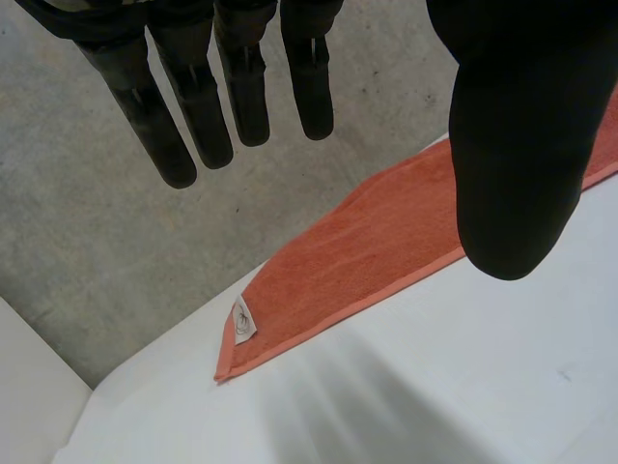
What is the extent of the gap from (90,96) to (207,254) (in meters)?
0.30

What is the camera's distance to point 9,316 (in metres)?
0.54

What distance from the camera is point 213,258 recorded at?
64.6 cm

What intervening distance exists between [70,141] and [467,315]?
1.925ft

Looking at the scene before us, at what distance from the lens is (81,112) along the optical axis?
559mm

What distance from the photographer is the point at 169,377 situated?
48.2cm

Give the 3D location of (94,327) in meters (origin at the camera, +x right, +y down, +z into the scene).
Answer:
(-0.349, 0.149, 0.608)

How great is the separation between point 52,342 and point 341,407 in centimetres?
53.4

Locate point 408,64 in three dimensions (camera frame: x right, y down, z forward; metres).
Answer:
(0.184, -0.317, 0.699)

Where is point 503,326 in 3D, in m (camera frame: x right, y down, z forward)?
(0.128, 0.060, 0.250)

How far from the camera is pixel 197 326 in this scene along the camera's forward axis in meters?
0.58

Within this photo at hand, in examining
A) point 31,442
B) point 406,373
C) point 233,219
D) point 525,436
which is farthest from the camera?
point 233,219

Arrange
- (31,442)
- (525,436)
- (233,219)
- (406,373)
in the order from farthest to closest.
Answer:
(233,219), (31,442), (406,373), (525,436)

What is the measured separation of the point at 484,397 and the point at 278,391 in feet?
0.59

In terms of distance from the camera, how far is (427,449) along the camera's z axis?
0.686ft

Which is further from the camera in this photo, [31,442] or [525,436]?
[31,442]

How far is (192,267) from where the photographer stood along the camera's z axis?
2.094ft

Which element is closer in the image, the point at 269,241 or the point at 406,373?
the point at 406,373

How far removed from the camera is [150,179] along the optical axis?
60.0cm

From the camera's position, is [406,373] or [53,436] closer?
[406,373]

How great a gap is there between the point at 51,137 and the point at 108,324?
0.30m

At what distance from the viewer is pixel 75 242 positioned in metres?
0.58

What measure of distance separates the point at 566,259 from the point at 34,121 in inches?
26.38
